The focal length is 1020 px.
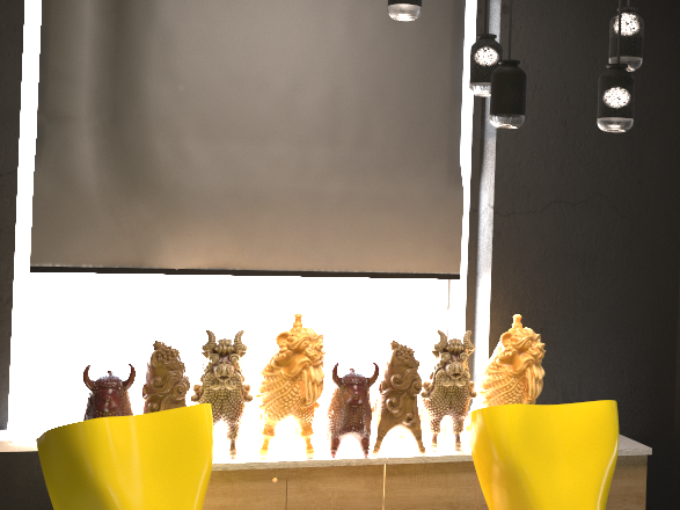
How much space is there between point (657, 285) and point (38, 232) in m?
3.21

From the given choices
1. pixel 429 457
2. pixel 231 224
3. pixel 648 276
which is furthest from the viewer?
pixel 648 276

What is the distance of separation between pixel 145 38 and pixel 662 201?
2846 mm

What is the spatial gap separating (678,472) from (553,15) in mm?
2541

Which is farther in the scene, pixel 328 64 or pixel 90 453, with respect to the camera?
pixel 328 64

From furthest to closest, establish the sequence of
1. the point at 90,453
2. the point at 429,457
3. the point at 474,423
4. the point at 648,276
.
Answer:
the point at 648,276
the point at 429,457
the point at 474,423
the point at 90,453

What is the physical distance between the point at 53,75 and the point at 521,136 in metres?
2.35

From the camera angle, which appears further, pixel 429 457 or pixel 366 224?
pixel 366 224

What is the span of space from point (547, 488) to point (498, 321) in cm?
129

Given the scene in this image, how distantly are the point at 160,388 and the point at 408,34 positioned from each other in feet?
7.35

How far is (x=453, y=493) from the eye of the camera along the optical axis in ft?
15.9

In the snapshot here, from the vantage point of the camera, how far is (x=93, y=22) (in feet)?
16.2

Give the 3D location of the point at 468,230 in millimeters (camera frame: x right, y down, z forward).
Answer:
(688, -134, 5451)

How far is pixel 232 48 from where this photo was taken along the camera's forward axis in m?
5.09

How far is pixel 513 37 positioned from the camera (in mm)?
5227

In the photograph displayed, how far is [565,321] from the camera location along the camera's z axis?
5.39 m

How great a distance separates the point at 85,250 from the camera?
4973 mm

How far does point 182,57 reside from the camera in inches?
198

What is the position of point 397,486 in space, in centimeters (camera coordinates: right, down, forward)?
(27, 106, 478)

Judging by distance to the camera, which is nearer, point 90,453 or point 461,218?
point 90,453

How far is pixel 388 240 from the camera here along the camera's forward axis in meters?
5.35

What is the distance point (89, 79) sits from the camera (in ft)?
16.2

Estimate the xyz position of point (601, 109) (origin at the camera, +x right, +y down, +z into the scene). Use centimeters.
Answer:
(89, -50, 345)
